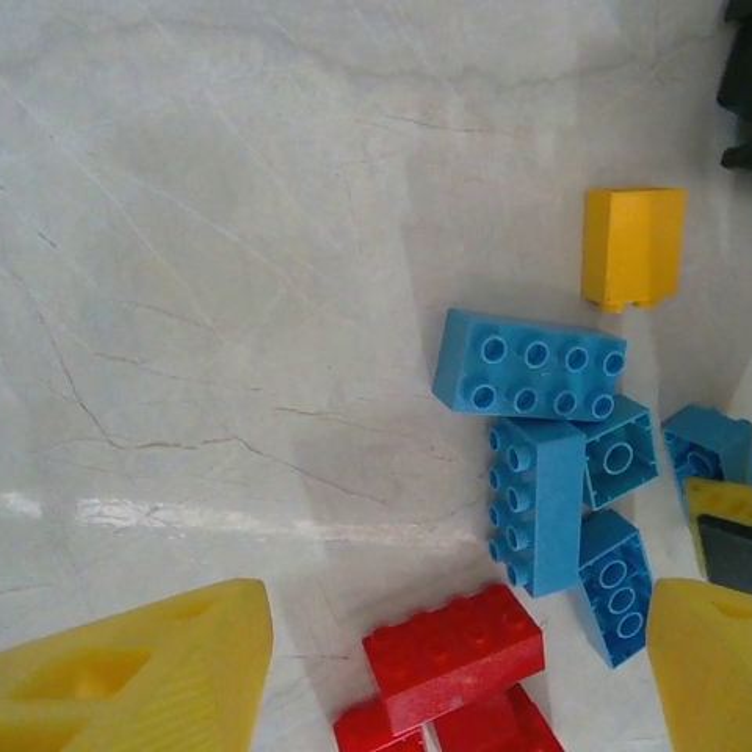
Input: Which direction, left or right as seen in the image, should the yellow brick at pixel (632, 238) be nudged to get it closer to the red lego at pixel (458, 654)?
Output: left
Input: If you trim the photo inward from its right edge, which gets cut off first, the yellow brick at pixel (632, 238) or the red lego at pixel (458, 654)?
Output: the yellow brick
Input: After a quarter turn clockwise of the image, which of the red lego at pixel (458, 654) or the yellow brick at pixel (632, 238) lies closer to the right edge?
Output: the yellow brick
